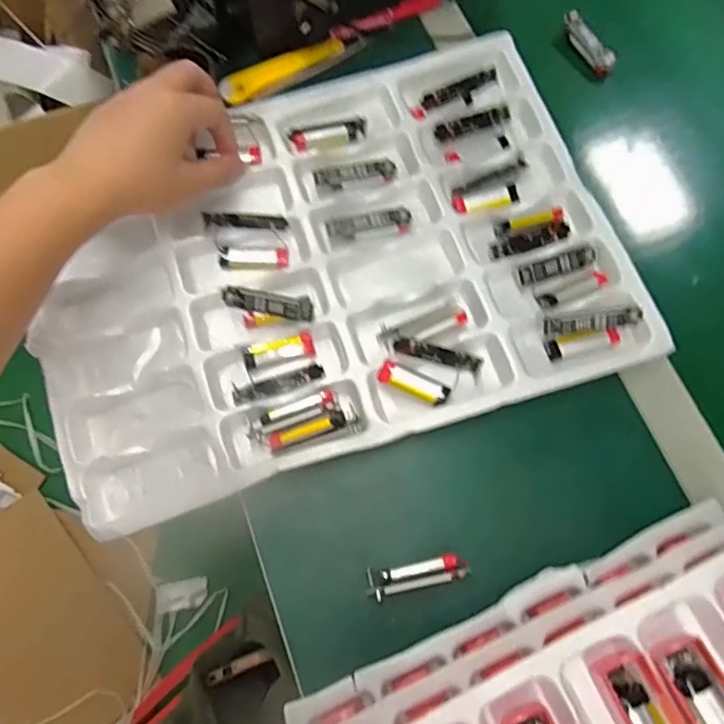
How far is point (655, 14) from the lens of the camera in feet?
2.475

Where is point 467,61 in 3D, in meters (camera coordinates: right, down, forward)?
(0.093, -0.265, 0.510)

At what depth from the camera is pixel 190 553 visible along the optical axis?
1.121 metres

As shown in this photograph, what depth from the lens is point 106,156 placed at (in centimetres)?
38.3

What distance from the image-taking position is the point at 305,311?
430 mm

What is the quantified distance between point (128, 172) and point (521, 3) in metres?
0.679

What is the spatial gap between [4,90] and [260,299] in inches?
42.65

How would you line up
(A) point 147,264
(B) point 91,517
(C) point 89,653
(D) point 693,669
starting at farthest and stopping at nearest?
(C) point 89,653 → (A) point 147,264 → (B) point 91,517 → (D) point 693,669

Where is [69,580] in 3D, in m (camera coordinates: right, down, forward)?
(-0.565, 0.422, 1.117)

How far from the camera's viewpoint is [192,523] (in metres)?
1.139

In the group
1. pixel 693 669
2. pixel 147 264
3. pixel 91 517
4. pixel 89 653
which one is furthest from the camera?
pixel 89 653

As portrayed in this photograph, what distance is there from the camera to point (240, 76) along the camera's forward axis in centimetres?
53.4

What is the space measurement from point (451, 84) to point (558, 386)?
0.285 metres

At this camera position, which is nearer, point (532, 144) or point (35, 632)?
point (532, 144)

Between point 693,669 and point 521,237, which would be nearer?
point 693,669

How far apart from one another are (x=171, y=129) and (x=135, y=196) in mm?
55

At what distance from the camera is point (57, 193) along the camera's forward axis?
37.0cm

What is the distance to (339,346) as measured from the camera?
441mm

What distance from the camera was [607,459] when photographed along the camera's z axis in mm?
470

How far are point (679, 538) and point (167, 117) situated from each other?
444 mm

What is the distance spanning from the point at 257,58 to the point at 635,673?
56.3 cm

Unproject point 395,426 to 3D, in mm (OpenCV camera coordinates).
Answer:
(24, 46, 411)

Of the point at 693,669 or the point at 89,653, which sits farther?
the point at 89,653
